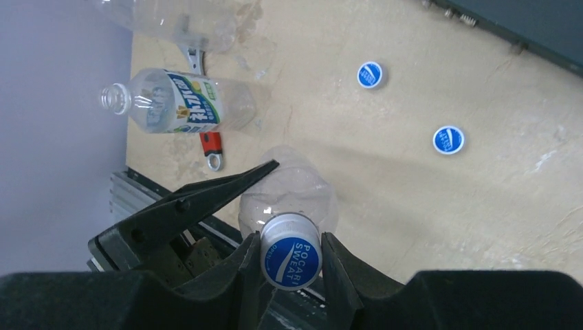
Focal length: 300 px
Which way should the camera turn, left or right, for the labelled bottle at (174, 102) to leave the frame before whatever is at the centre of the current view does?
Right

Would sliding the blue-and-white bottle cap at (448, 137) leftward in the image start closing the horizontal gap to the labelled bottle at (174, 102)?
Yes

Which direction, right or left as seen in the image, should the blue-and-white bottle cap at (448, 137) be nudged to get it closer to the red handle?
Left

In a smallest-to-largest lineup, would putting the labelled bottle at (174, 102) after the blue-and-white bottle cap at (448, 137) be a mistake?
No

If you need the longer item, which of the labelled bottle at (174, 102) or the blue-and-white bottle cap at (448, 137) should you not choose?
The blue-and-white bottle cap

